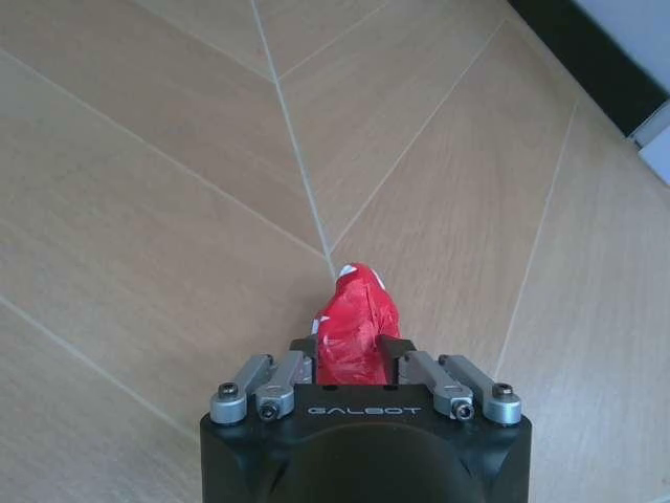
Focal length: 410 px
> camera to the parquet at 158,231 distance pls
Roughly 23.0 centimeters.
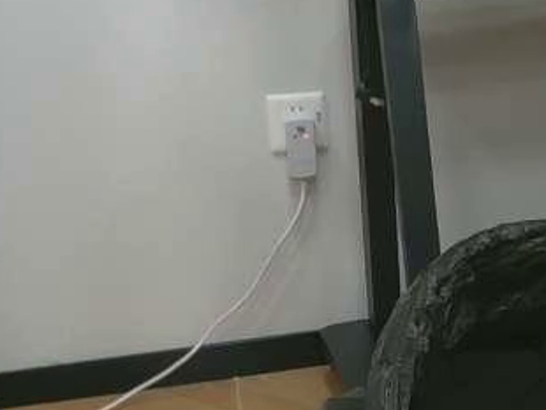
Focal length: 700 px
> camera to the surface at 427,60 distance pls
Roughly 102.2 centimeters.
